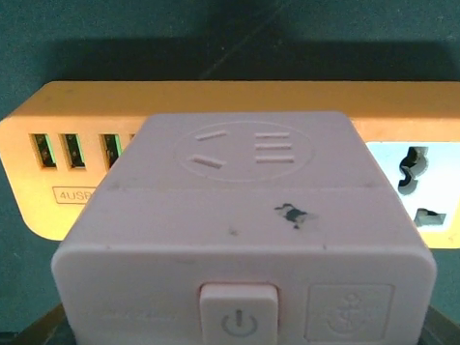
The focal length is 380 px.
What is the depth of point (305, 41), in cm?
12.6
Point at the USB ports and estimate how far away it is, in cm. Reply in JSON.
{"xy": [71, 151], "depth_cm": 11.8}
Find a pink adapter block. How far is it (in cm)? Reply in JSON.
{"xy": [244, 247], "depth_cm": 5.1}
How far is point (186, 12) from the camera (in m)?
0.123
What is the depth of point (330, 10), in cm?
12.0
